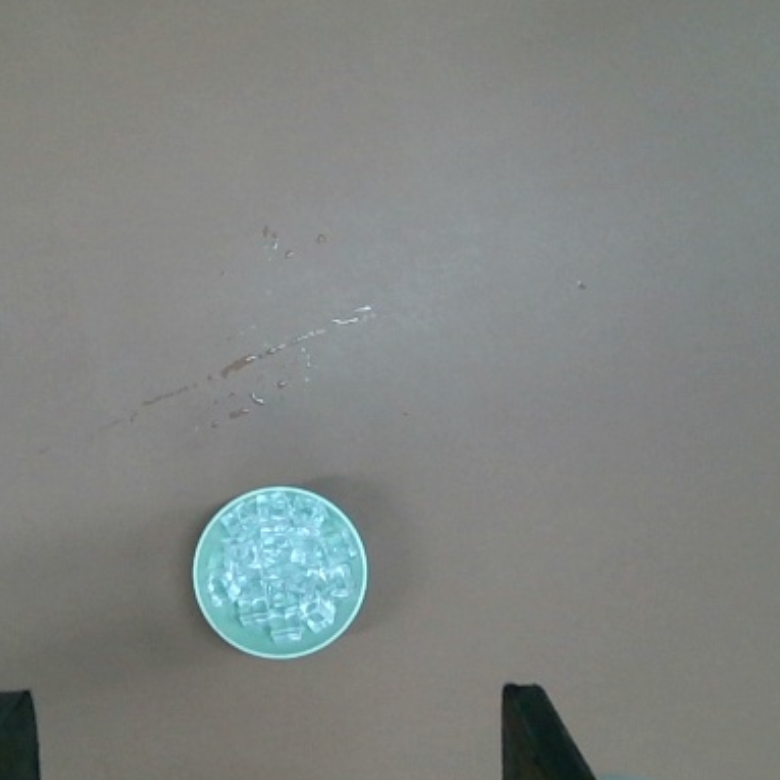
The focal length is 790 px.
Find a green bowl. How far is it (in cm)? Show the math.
Position in the image: (257, 642)
Edge pixels: (218, 634), (341, 511)
Apparent size = √((341 - 218)² + (634 - 511)²) = 174 px
True size ≈ 13.6 cm
Distance = focal length · true size / apparent size = 790 · 13.6 / 174 = 61.7 cm
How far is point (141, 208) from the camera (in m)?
0.65
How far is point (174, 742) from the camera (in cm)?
66.6
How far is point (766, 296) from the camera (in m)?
0.66
